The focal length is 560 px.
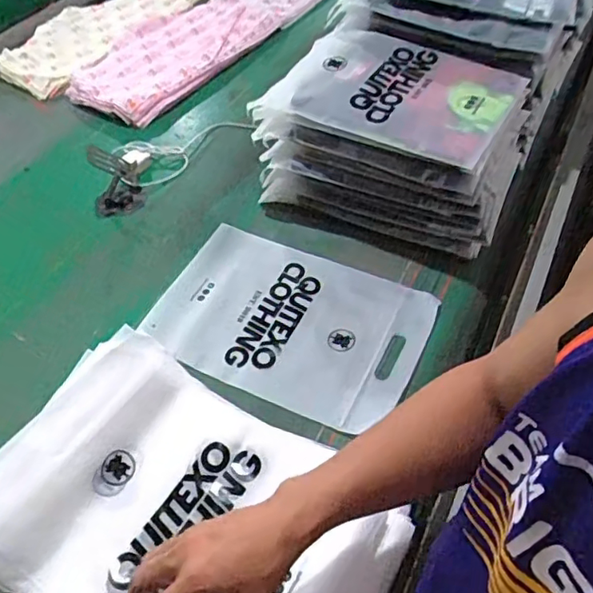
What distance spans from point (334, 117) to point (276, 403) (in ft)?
1.297

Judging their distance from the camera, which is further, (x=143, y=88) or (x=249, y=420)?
(x=143, y=88)

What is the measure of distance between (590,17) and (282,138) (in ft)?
2.136

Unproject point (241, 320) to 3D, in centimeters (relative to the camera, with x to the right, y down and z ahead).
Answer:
(-7.6, 3.4, 78.4)

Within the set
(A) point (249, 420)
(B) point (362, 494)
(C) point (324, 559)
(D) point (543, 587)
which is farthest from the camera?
(A) point (249, 420)

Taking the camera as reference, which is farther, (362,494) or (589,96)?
(589,96)

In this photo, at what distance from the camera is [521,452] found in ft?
1.149

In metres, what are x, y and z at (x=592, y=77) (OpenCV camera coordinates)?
(0.571, -0.423, 1.090)

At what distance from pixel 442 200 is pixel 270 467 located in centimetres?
42.5

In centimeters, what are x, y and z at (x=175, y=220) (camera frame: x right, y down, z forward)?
(-20.5, -12.9, 95.7)

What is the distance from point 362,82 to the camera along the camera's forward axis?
2.633ft

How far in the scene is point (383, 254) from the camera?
85.6 centimetres

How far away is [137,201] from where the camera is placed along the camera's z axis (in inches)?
38.27

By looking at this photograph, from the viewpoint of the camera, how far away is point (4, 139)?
1065mm

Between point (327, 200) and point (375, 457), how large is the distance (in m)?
0.488

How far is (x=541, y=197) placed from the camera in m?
1.023

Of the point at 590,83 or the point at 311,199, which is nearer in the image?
the point at 311,199

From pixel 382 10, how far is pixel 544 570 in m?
0.832

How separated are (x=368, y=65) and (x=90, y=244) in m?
0.530

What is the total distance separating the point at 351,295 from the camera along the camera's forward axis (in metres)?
0.803

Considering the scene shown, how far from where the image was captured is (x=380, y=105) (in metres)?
0.792

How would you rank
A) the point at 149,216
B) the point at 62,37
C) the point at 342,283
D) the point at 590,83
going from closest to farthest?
the point at 342,283 → the point at 149,216 → the point at 590,83 → the point at 62,37

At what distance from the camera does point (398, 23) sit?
2.997 feet
